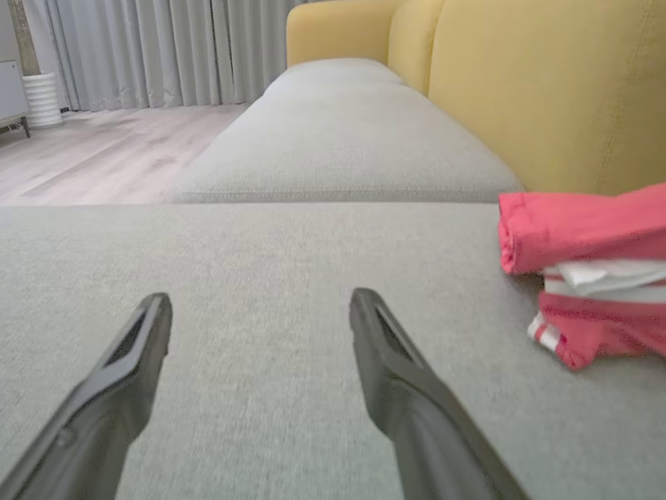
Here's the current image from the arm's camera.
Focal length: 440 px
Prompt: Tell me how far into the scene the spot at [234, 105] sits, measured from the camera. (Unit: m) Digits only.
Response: 3.65

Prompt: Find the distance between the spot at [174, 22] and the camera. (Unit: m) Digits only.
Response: 3.40

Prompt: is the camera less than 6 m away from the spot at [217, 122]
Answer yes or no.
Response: Yes

